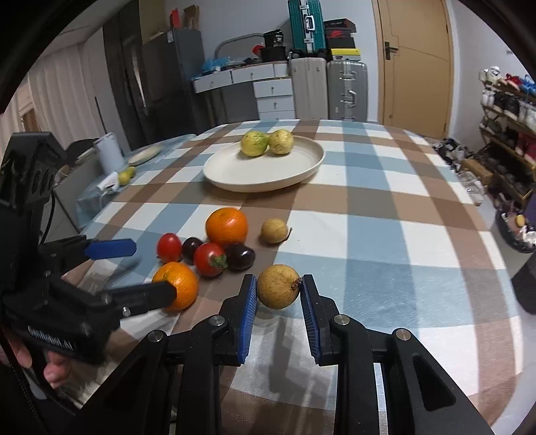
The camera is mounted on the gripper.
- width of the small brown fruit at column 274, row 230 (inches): 1
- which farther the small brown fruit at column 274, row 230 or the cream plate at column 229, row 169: cream plate
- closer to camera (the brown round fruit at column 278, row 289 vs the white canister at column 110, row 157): brown round fruit
